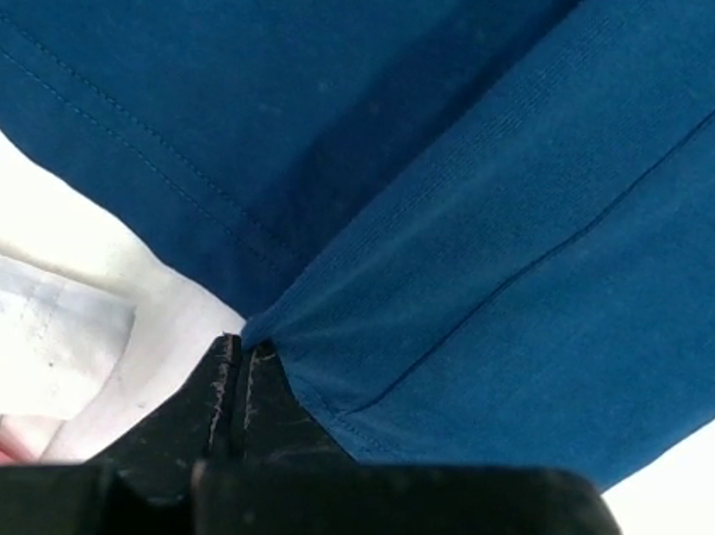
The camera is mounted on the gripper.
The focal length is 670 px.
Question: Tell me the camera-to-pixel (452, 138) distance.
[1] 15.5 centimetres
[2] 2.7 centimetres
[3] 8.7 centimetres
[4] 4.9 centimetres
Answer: [1]

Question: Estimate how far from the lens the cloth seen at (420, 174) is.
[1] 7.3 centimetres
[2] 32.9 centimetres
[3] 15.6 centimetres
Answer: [3]

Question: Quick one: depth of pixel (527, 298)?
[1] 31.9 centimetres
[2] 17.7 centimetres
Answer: [2]

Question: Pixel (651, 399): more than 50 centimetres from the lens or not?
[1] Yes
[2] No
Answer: [2]

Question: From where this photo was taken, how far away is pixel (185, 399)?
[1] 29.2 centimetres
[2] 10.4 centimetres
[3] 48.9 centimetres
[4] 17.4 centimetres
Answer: [2]

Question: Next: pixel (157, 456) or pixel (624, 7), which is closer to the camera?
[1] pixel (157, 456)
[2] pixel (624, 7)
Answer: [1]

